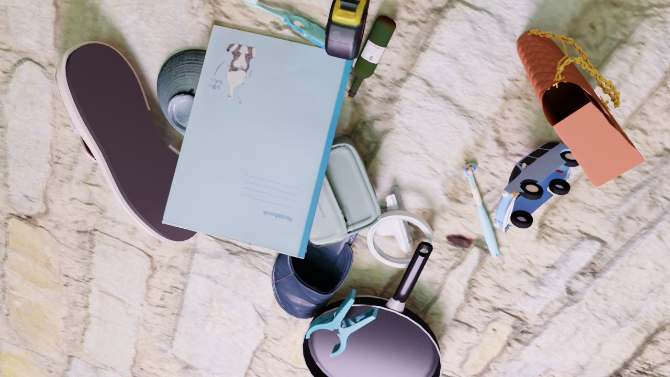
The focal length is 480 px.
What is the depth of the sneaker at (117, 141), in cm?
67.3
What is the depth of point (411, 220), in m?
0.67
